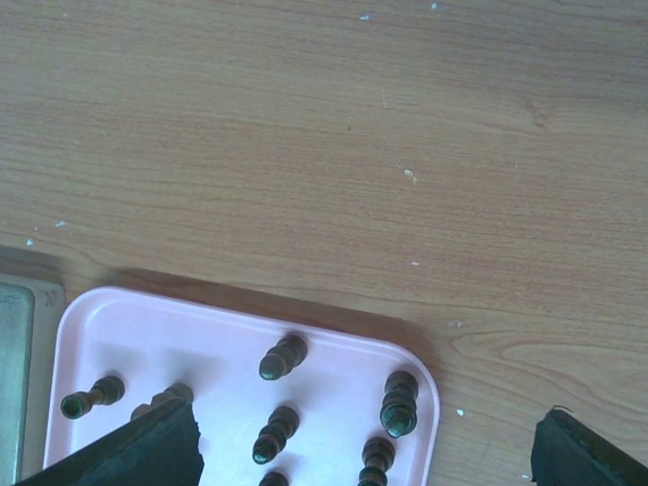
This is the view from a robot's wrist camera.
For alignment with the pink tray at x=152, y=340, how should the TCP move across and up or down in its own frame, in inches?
Left 5.0 inches, then down 3.0 inches
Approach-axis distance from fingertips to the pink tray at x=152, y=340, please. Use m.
0.142 meters
